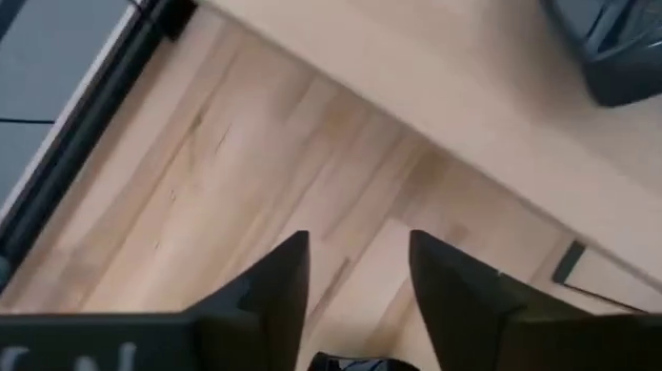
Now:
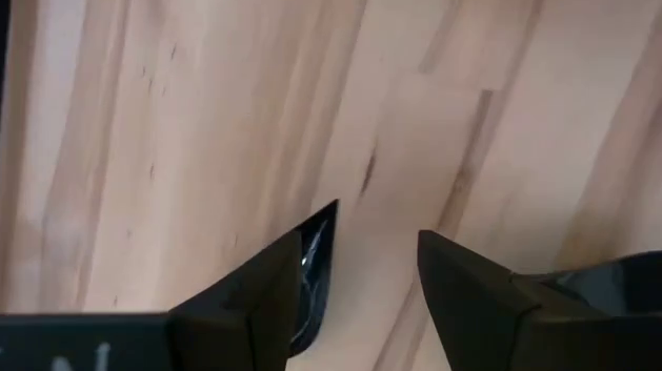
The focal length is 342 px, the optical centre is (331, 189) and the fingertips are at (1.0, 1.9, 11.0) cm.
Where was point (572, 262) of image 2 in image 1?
[370, 349]
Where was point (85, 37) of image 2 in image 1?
[145, 160]
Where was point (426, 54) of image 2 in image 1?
[325, 232]
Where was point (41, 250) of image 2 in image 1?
[63, 271]
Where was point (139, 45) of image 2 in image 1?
[174, 177]
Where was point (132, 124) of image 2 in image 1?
[154, 216]
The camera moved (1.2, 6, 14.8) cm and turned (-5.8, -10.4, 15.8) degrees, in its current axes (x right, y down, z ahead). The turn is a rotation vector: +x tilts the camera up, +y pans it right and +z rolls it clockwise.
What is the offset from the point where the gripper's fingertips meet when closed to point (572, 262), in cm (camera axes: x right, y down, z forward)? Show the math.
Match in image 1: (370, 349)
Lens distortion: small
Corrected for the turn = (370, 349) rotated by (5.8, 10.4, -15.8) degrees = (470, 290)
Disparity in x = 470 − 572 = -102 px
Pixels from centre = 470 − 331 = 139 px
Depth = (focal length × move right − pixels from centre × move ahead) ÷ disparity = (342 × 1.2 − 139 × 14.8) ÷ (-102) = (410.4 − 2057.2) ÷ (-102) = -1646.8 ÷ (-102) = 16.1 cm
Right of the camera ≈ 11.5 cm
Down from the camera ≈ 3.5 cm
Offset = (right, down, depth) − fingertips = (11.5, 3.5, 16.1) − (1.0, 1.9, 11.0) = (10.5, 1.6, 5.1) cm
Between the fingers? no
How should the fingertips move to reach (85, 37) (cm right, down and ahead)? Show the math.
Match in image 1: (145, 160)
Lens distortion: small
Corrected for the turn = (145, 160) rotated by (5.8, 10.4, -15.8) degrees = (212, 169)
Disparity in y = 169 − 37 = 132 px
Pixels from centre = 169 − 189 = -20 px
Depth = (focal length × move down − pixels from centre × move ahead) ÷ disparity = (342 × 6 − (-20) × 14.8) ÷ 132 = (2052 − (-296)) ÷ 132 = 2348 ÷ 132 = 17.8 cm
Right of the camera ≈ -12.9 cm
Down from the camera ≈ -8.1 cm
Offset = (right, down, depth) − fingertips = (-12.9, -8.1, 17.8) − (1.0, 1.9, 11.0) = (-13.9, -10.0, 6.8) cm
Between the fingers? no
